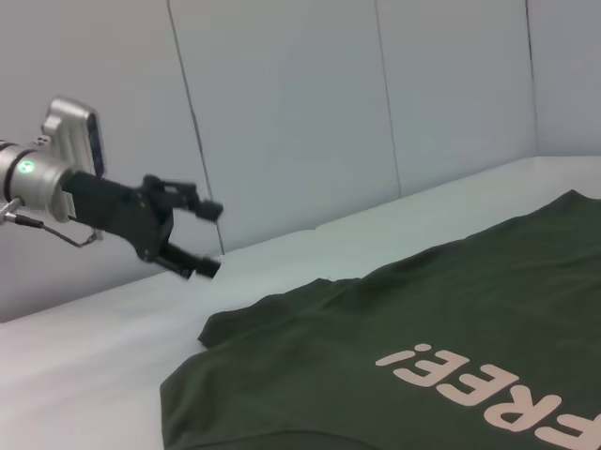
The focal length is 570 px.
**Question:** Report the point-to-point distance between the spot at pixel (48, 44) and the spot at pixel (386, 113). I need it in mm. Leave out the unit.
**Answer:** 605

**Question:** Distance from the spot at pixel (513, 26) to the spot at pixel (472, 289), in mm? Leave out the unit.
**Answer:** 879

**Question:** How far does the spot at pixel (513, 26) lie from the point of view of this shot, in mm? Leave out the unit.
**Answer:** 1248

**Question:** Which of the two, the spot at pixel (386, 113) or the spot at pixel (403, 417), is further from the camera?
**Answer:** spot at pixel (386, 113)

**Question:** Compare the spot at pixel (562, 311) with the spot at pixel (48, 44): which one is closer to the camera?
**Answer:** spot at pixel (562, 311)

**Question:** Find the distance between the spot at pixel (400, 22) and the camera. I need it in mm. Leave out the unit.
**Answer:** 1099

